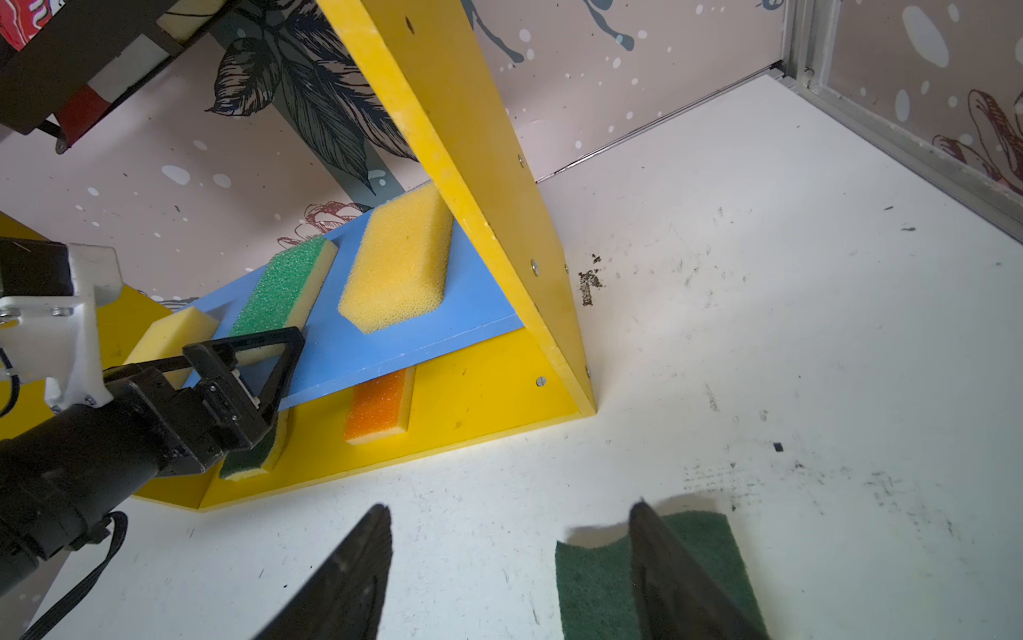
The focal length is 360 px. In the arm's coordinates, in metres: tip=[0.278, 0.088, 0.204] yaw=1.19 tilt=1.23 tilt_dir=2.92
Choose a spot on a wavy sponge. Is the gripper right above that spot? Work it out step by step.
Wavy sponge: pixel (399, 270)
Where the gripper would land: (632, 597)
Gap right in the image ≈ -0.086 m
Gap up in the image ≈ 0.153 m
Image right, in the arm's axes = (cos(yaw), sin(yaw)) = (cos(1.19), sin(1.19)) = (0.372, 0.928)
Image up, in the arm's axes = (-sin(yaw), cos(yaw)) = (-0.928, 0.372)
Move = gap right × image right + gap up × image up = -0.086 × (0.372, 0.928) + 0.153 × (-0.928, 0.372) = (-0.174, -0.023) m
Target = tip + move = (0.278, 0.088) + (-0.174, -0.023) = (0.104, 0.065) m
Distance to move = √((-0.174)² + (-0.023)²) = 0.176 m
Lined up (within 0.02 m)? 0.176 ≥ 0.02, so no
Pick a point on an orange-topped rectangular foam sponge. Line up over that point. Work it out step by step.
Orange-topped rectangular foam sponge: pixel (381, 403)
Where the gripper would land: (632, 597)
Gap right in the image ≈ -0.215 m
Gap up in the image ≈ 0.161 m
Image right, in the arm's axes = (cos(yaw), sin(yaw)) = (cos(1.19), sin(1.19)) = (0.372, 0.928)
Image up, in the arm's axes = (-sin(yaw), cos(yaw)) = (-0.928, 0.372)
Move = gap right × image right + gap up × image up = -0.215 × (0.372, 0.928) + 0.161 × (-0.928, 0.372) = (-0.229, -0.140) m
Target = tip + move = (0.278, 0.088) + (-0.229, -0.140) = (0.049, -0.052) m
Distance to move = √((-0.229)² + (-0.140)²) = 0.268 m
Lined up before the move (within 0.02 m)? 0.268 ≥ 0.02, so no
